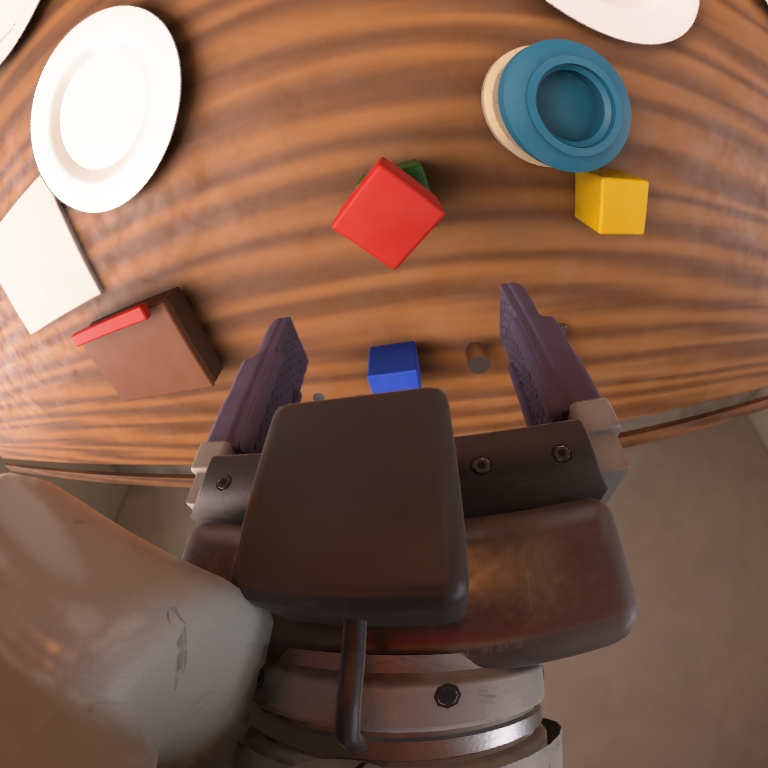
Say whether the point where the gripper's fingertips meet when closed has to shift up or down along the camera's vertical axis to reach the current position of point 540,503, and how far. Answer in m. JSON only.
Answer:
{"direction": "down", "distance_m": 0.051}

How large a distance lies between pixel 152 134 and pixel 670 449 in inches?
117.88

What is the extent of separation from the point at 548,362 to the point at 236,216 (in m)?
0.295

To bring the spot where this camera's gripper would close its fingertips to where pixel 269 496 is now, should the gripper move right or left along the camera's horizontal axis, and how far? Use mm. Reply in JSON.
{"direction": "left", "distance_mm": 23}

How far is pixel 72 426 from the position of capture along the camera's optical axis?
519 millimetres

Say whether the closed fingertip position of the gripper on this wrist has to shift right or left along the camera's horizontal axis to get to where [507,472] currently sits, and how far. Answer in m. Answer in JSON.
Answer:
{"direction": "right", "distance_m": 0.019}

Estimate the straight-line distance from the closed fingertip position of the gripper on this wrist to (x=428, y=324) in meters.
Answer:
0.203

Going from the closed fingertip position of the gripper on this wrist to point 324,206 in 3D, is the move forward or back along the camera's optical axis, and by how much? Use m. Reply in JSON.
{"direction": "forward", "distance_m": 0.113}

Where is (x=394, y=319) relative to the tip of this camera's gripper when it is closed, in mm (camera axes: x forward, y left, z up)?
(193, -5, 38)

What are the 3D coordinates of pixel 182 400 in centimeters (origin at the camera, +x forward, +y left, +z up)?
(44.4, 29.5, -2.4)

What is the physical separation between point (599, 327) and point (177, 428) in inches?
24.52

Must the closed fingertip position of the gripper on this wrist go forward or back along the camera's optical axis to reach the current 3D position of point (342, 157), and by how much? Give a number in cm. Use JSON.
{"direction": "forward", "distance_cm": 8.3}

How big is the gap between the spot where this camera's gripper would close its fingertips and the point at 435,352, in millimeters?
227

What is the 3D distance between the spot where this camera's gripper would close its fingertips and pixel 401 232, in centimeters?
7.1

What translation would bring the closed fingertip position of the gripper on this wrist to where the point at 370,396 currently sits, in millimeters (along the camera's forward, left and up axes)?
(-98, 8, -30)

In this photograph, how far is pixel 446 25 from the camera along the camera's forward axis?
0.156 meters

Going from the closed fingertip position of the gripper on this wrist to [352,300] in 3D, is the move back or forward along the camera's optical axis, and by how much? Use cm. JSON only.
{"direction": "forward", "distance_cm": 17.9}

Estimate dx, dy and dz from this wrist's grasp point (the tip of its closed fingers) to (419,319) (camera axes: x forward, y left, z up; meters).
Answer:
(0.192, -0.031, 0.039)

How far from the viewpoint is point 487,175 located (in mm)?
244

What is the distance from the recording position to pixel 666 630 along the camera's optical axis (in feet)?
3.605
